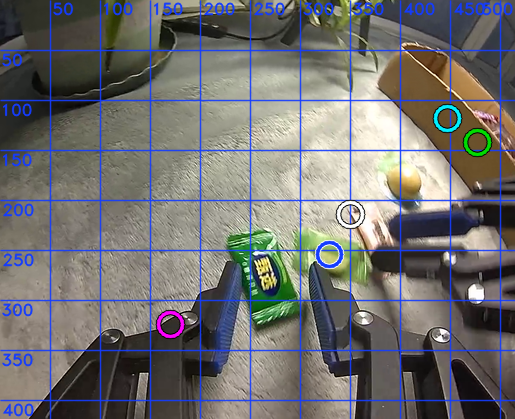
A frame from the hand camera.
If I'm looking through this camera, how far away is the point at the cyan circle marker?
19.6 cm
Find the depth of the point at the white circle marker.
16.1 cm
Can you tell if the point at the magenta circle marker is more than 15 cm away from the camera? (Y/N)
N
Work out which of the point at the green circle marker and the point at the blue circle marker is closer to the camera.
The point at the blue circle marker
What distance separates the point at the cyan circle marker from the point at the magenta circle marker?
27.6 cm
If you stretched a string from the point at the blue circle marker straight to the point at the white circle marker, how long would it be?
3.6 cm
